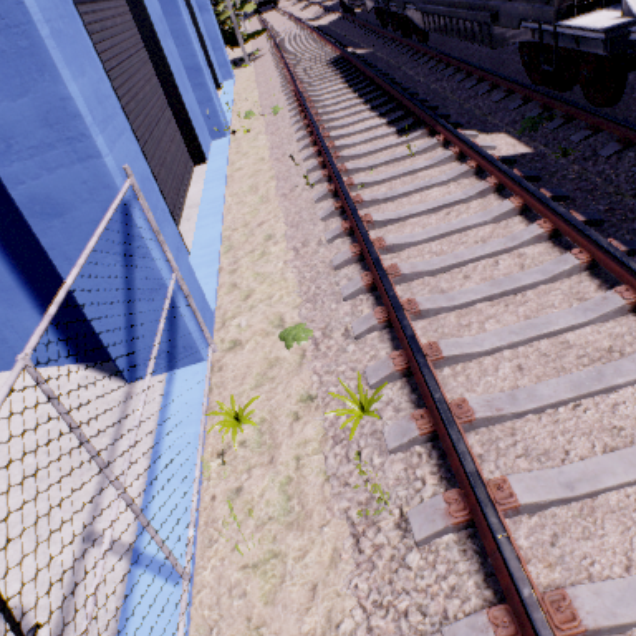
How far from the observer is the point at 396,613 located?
10.7 feet

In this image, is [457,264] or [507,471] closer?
[507,471]

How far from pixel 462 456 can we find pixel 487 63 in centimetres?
1210

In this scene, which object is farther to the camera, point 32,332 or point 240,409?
point 32,332

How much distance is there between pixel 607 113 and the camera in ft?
27.1

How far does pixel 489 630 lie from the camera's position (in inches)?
113

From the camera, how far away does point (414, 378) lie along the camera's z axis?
4.54 m

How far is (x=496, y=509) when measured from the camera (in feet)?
10.6

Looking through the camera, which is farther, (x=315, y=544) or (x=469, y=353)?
(x=469, y=353)

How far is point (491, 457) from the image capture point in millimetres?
3852

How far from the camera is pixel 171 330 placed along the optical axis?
567 centimetres

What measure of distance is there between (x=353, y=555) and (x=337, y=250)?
4.23 meters

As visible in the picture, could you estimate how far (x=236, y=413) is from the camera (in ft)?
16.1

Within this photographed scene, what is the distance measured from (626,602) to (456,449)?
1214 mm

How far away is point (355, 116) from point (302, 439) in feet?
31.4

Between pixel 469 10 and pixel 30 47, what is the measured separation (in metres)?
9.08

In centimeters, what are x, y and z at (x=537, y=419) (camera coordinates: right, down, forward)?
(167, 76, 402)

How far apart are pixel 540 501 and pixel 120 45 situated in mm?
9679

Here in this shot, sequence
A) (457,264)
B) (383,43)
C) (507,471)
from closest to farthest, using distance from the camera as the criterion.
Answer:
(507,471), (457,264), (383,43)

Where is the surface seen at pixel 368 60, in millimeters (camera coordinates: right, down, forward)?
(1724, -8718, 17551)

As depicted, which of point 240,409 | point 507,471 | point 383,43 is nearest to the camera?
point 507,471

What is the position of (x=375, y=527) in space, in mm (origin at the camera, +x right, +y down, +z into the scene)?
(403, 1450, 3743)

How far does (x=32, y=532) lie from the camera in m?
4.46
